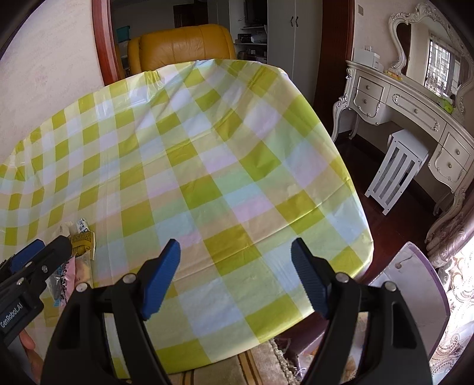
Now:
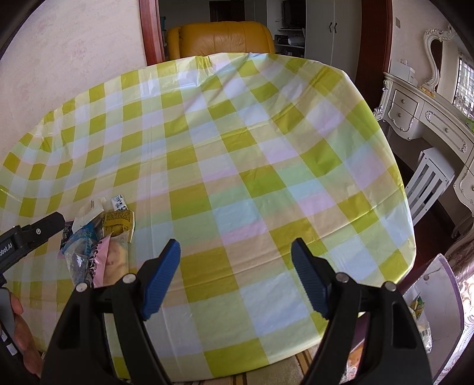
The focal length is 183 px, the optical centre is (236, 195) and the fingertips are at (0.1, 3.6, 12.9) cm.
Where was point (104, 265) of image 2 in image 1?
[73, 281]
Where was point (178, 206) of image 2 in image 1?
[128, 223]
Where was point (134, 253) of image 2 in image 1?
[96, 269]
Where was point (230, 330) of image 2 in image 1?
[173, 331]
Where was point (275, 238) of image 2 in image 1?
[209, 246]
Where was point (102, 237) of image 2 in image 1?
[69, 258]
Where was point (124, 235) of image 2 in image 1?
[86, 254]
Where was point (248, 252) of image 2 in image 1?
[184, 261]
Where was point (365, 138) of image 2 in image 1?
[303, 134]
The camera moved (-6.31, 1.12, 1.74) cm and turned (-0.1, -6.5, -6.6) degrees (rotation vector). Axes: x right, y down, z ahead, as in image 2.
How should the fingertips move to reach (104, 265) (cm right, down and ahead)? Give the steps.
In image 1: (73, 281)
Lens distortion: too large to triangulate
Estimated depth ~ 15.5 cm
Right of the camera ~ -14.9 cm
Down from the camera ~ 7.9 cm
Offset = (right, down, depth) - fingertips = (-14.9, 7.9, 15.5) - (0.1, 3.6, 12.9) = (-15.0, 4.3, 2.6) cm
Is that point where the fingertips would close? no
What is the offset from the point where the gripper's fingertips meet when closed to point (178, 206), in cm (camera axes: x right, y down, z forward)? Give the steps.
In image 1: (128, 223)
Lens distortion: too large to triangulate
Estimated depth ~ 24.9 cm
Right of the camera ~ -8.1 cm
Down from the camera ~ 1.6 cm
Offset = (right, down, depth) - fingertips = (-8.1, 1.6, 24.9) - (0.1, 3.6, 12.9) = (-8.2, -2.0, 12.0) cm
Is that point where the fingertips would close? no
